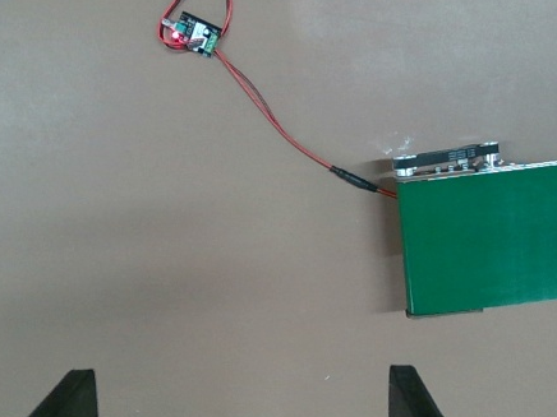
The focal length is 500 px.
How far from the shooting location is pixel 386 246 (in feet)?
1.978

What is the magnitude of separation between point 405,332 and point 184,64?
1.384 ft

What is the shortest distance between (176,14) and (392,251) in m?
0.376

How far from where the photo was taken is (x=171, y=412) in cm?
65.1

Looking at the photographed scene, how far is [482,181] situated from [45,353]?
0.568 meters

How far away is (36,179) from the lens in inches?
23.36

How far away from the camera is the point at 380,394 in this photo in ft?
2.105

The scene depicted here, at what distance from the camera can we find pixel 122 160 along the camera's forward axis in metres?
0.587

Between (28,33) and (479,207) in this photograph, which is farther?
(28,33)

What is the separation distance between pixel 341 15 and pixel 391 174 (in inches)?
7.51

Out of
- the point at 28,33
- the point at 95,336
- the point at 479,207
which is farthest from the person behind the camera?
the point at 95,336

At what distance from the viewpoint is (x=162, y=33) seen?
21.78 inches

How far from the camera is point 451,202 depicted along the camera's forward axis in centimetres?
52.1

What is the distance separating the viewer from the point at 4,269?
61.6cm

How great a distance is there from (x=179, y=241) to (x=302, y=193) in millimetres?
161

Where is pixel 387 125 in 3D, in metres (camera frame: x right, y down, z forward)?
(0.127, -0.097, 0.574)

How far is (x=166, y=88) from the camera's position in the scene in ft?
1.870

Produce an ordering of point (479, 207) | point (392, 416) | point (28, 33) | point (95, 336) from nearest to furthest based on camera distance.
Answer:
point (392, 416)
point (479, 207)
point (28, 33)
point (95, 336)

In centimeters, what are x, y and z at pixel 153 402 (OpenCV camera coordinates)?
(-16.2, 25.2, 64.8)

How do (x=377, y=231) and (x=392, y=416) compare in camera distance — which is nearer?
(x=392, y=416)

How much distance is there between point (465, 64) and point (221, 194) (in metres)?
0.320

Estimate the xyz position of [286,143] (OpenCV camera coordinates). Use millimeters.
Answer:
(10, -77, 580)
